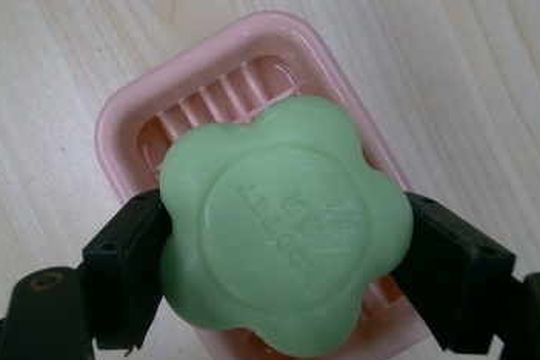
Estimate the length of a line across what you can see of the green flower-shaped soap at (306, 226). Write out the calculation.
Physical size ≈ 5.5 cm
Edge pixels: (174, 226), (411, 226)
Size in pixels = 411 - 174 = 237 px
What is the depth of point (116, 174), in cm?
10.9
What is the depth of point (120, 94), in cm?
11.0
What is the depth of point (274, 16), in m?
0.110
